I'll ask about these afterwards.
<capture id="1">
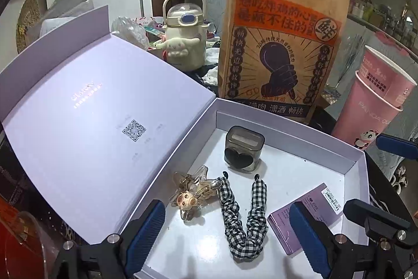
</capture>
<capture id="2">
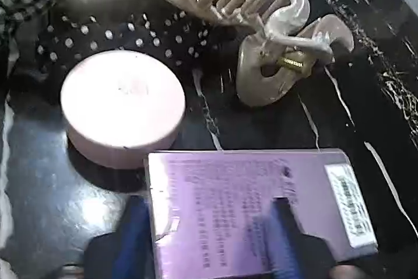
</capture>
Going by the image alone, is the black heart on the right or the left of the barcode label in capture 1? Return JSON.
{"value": "left"}
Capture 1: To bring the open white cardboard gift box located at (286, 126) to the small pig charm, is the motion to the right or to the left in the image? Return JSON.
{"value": "left"}
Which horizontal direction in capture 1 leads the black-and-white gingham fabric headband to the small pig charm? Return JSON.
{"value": "left"}
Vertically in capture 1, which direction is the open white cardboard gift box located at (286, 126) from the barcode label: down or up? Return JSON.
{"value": "up"}
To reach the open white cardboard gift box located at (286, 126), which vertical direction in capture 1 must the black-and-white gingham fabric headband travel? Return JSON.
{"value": "up"}
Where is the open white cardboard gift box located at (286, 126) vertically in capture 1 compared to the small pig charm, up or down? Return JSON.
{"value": "up"}
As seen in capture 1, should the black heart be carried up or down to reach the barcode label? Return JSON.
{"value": "down"}
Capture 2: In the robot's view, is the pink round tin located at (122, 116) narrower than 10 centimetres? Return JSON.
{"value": true}
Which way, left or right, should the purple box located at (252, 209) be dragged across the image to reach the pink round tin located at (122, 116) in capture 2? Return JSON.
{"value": "left"}
